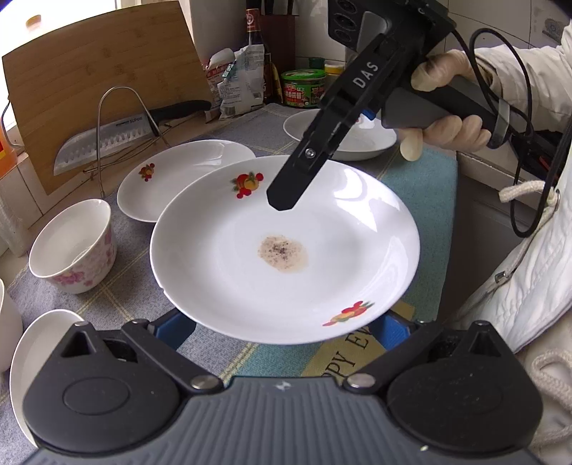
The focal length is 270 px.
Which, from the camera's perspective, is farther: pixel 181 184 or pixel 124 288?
pixel 181 184

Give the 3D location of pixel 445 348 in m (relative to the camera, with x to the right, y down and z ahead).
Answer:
(0.059, 0.040, 0.079)

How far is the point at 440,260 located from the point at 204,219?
220 mm

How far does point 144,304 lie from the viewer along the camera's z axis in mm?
209

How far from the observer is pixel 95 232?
9.66 inches

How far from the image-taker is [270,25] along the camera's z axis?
47.2 cm

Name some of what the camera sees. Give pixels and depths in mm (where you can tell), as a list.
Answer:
- dark bottle (254, 37): 460 mm
- knife (118, 138): 325 mm
- wooden cutting board (104, 86): 288 mm
- wire rack (99, 137)
- stained plate (286, 247): 183 mm

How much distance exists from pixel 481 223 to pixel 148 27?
0.819m

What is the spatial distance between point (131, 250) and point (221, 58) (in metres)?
0.467

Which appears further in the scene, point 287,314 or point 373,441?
point 287,314

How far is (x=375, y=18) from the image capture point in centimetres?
12.8

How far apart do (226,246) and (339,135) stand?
0.106 metres

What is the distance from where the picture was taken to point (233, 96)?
1.599ft

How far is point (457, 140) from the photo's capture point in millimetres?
162

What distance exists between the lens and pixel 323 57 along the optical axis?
561 mm

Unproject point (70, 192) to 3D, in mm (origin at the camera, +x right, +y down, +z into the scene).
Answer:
(-379, -82, 357)

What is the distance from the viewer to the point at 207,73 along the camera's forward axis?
478 millimetres

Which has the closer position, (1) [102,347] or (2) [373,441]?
(2) [373,441]
